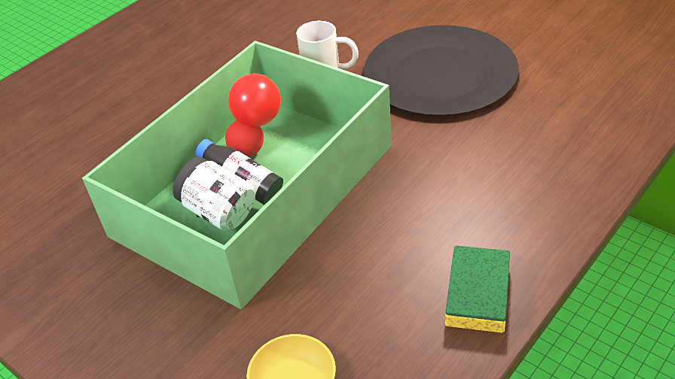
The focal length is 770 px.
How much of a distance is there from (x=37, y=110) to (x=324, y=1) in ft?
1.970

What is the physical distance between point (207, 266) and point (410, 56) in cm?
60.8

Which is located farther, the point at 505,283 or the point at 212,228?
the point at 212,228

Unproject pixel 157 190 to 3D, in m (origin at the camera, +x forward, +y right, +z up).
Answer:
(1.186, -0.278, -0.002)

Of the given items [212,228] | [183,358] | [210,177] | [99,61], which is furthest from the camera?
[99,61]

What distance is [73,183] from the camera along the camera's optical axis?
1.229 metres

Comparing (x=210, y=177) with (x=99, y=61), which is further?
(x=99, y=61)

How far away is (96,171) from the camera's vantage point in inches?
41.88

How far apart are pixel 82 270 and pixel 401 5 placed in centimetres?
81.9

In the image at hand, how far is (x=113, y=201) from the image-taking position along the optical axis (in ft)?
3.416

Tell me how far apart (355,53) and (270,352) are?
0.594 meters

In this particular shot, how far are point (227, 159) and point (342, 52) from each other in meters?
0.422

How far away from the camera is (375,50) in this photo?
1.402 meters

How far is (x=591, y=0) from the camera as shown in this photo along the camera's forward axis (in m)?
1.489

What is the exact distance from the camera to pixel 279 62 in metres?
1.256

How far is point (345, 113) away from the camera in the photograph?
123.8cm

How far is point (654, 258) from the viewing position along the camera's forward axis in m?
2.175

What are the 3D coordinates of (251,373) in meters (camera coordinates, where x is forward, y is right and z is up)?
(0.923, -0.103, -0.222)

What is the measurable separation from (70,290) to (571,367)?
4.404 ft

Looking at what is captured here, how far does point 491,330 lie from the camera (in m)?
0.956

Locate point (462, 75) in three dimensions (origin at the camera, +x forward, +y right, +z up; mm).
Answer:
(1342, 220, 200)

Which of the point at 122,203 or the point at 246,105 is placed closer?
the point at 122,203

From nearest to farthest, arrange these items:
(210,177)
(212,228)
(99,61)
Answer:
(210,177), (212,228), (99,61)
